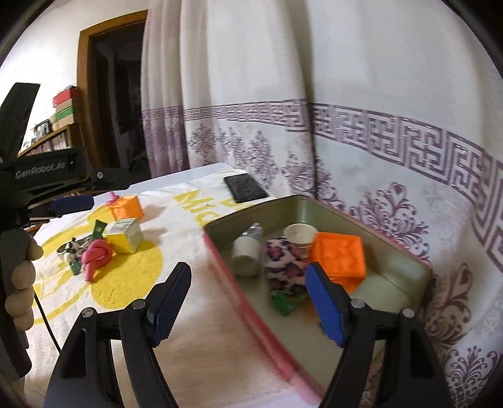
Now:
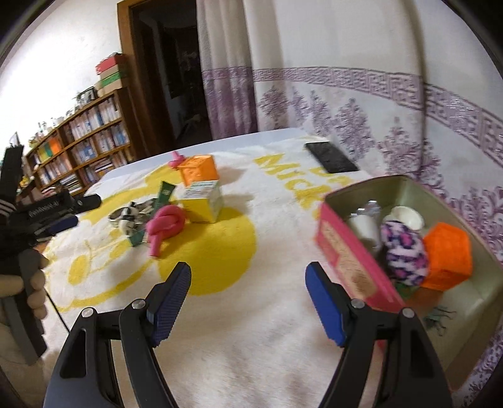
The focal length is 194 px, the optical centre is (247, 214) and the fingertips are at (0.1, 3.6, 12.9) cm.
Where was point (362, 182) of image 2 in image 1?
[251, 207]
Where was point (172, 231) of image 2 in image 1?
[102, 261]
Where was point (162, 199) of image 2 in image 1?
[95, 235]
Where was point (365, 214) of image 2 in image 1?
[248, 236]
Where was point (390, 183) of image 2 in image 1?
[288, 204]
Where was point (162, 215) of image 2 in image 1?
[92, 247]
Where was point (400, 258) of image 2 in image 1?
[269, 270]
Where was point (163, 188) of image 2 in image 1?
[96, 225]
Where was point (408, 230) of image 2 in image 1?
[286, 244]
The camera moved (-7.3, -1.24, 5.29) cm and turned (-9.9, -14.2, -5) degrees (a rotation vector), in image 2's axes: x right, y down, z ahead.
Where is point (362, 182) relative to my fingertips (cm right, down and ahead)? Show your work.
Match in image 1: (251, 207)
Lens distortion: too large to triangulate
Depth by eye ≈ 20.7 cm
Right of the camera ≈ 14.4 cm
Down from the camera ≈ -3.9 cm
From the fingertips = (right, down, depth) - fingertips = (14.4, -3.9, 20.7) - (0.1, 3.6, 12.9) = (14.3, -7.5, 7.8) cm
Is that point where the fingertips would close? no
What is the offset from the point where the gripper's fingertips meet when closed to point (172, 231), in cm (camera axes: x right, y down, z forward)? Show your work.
Match in image 1: (102, 261)
Lens distortion: too large to triangulate
Depth by eye ≈ 26.1 cm
Right of the camera ≈ -10.6 cm
Down from the camera ≈ 2.4 cm
From the fingertips = (right, down, depth) - fingertips = (-10.6, 2.4, 26.1) - (0.1, 3.6, 12.9) = (-10.7, -1.2, 13.2) cm
Is that point where the fingertips would close? no
